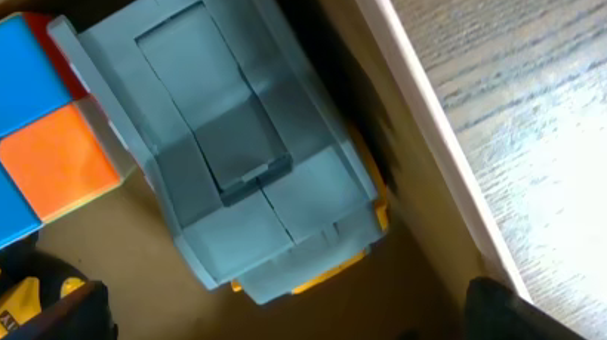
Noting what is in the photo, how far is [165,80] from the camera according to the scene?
0.334 ft

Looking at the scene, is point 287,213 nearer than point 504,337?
No

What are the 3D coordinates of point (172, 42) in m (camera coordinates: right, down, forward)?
(-0.028, -0.027, 0.100)

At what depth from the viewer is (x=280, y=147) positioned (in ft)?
0.344

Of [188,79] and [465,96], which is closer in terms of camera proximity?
[188,79]

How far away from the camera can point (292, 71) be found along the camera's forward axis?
0.102m

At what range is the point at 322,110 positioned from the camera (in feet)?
0.340

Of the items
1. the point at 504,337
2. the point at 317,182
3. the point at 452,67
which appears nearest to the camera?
the point at 504,337

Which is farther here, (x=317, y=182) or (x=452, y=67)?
(x=452, y=67)

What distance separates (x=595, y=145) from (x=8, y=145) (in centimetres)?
20.8

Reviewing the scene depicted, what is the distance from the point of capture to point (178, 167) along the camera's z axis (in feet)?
0.345

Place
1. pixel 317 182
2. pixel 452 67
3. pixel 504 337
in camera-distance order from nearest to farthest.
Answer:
pixel 504 337
pixel 317 182
pixel 452 67

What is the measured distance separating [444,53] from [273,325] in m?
0.127

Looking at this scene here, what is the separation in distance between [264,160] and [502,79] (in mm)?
121

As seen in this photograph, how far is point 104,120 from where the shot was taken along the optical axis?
11.6cm

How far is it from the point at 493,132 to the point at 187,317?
0.142 meters

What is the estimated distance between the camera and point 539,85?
18.8 cm

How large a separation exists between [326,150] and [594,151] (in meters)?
0.148

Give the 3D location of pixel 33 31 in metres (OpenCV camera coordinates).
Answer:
(-0.061, -0.031, 0.105)

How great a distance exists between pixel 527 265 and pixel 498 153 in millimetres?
53

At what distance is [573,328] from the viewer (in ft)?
0.727

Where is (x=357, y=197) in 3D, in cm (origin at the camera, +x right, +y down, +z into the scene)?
(1.2, 0.6, 11.0)

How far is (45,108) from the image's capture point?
0.358 ft
